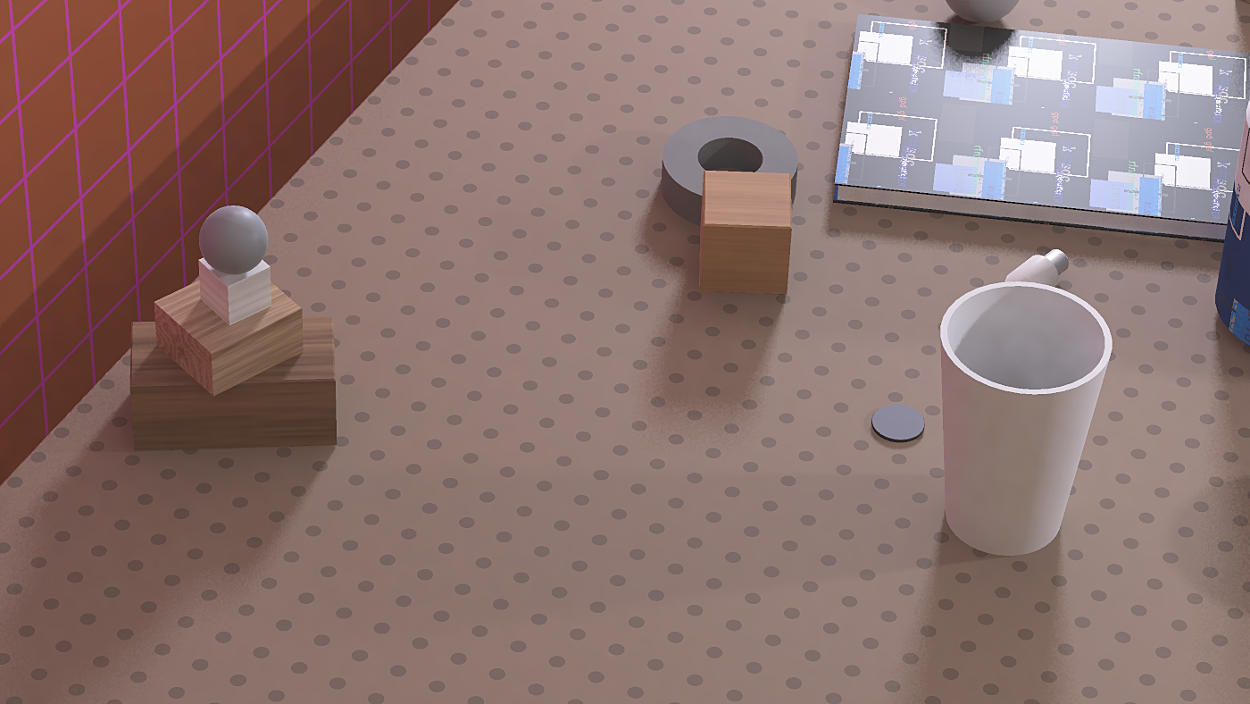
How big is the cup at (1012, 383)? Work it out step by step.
Actual size ~ 12.1 cm
Opposite edges: (966, 543), (1041, 284)
Apparent size = sqrt((1041 - 966)**2 + (543 - 284)**2) = 270 px
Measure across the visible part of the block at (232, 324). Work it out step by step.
Actual size ~ 6.0 cm
Opposite edges: (169, 356), (288, 297)
Apparent size = sqrt((288 - 169)**2 + (356 - 297)**2) = 133 px
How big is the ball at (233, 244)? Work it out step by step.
Actual size ~ 3.0 cm
Opposite edges: (233, 205), (233, 274)
Apparent size = 274 - 205 = 69 px
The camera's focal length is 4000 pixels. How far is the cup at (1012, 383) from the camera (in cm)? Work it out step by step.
Depth = focal length * actual size / apparent size = 4000 * 12.1 / 270 = 179.3 cm
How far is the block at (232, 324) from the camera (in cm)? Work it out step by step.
Depth = focal length * actual size / apparent size = 4000 * 6.0 / 133 = 180.5 cm
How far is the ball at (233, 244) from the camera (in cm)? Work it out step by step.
Depth = focal length * actual size / apparent size = 4000 * 3.0 / 69 = 173.9 cm
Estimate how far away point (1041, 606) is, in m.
1.75
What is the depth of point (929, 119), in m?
2.00
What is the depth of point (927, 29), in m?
2.05
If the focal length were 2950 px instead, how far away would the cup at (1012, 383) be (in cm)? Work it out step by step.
Depth = focal length * actual size / apparent size = 2950 * 12.1 / 270 = 132.2 cm
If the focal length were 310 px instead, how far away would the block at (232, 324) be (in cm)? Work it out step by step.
Depth = focal length * actual size / apparent size = 310 * 6.0 / 133 = 14.0 cm
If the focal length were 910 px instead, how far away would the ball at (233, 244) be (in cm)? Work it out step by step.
Depth = focal length * actual size / apparent size = 910 * 3.0 / 69 = 39.6 cm
